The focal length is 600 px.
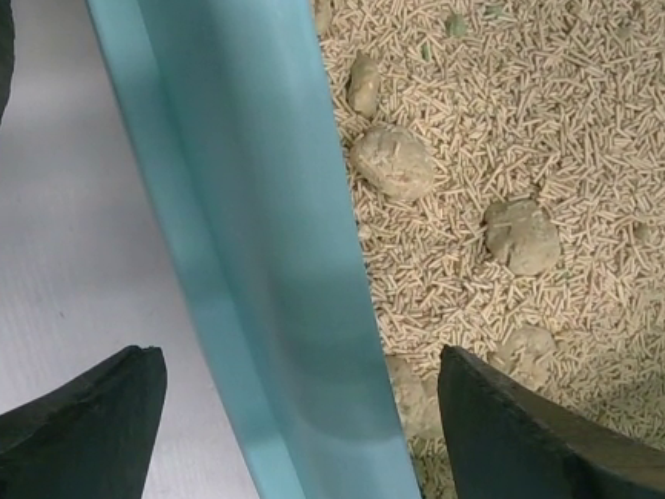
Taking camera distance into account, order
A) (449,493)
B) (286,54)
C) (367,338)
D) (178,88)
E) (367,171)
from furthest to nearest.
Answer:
1. (449,493)
2. (367,171)
3. (178,88)
4. (367,338)
5. (286,54)

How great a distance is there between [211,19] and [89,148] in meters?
0.154

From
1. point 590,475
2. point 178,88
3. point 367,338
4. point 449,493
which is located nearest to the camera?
point 590,475

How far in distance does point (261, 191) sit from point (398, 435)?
0.217 feet

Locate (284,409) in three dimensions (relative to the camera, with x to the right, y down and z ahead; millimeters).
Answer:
(-13, 43, 158)

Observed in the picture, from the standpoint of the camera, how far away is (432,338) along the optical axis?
234 millimetres

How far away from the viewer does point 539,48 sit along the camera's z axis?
0.261m

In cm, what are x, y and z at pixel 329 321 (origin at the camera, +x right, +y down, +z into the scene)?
(-0.1, 1.6, 13.0)

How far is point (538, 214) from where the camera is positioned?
0.245 metres

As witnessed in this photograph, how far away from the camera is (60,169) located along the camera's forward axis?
0.245m

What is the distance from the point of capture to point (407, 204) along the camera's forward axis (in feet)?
0.799

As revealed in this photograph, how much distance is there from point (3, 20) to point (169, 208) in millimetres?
125

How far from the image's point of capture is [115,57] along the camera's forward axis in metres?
0.158

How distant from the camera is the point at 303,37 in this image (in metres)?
0.109

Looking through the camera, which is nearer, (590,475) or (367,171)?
(590,475)

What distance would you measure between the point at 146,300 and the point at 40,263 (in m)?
0.046

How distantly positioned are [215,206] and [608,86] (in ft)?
0.612

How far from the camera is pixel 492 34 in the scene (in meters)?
0.261

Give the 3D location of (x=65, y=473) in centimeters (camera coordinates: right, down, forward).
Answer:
(-4.0, 3.4, 8.6)

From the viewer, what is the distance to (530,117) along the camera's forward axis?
256 mm

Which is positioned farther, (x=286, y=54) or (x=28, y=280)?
(x=28, y=280)

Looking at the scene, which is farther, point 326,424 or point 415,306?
point 415,306

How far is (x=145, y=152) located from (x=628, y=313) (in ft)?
0.677
